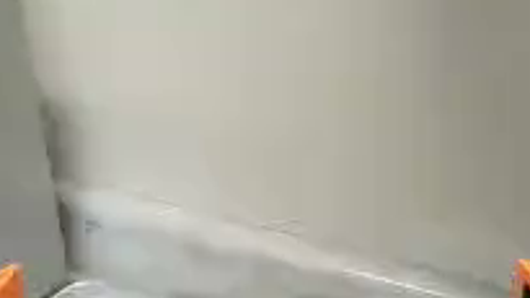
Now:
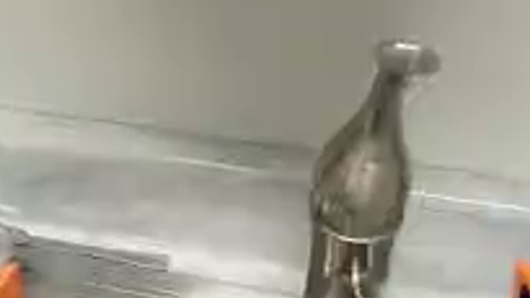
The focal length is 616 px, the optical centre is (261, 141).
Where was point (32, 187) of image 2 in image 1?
out of view
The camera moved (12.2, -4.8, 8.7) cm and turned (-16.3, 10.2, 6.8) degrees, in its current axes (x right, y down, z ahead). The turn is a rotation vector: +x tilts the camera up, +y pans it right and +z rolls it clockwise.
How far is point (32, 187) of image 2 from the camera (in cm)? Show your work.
Same point in image 1: out of view, so can't triangulate
Estimated depth: about 47.5 cm
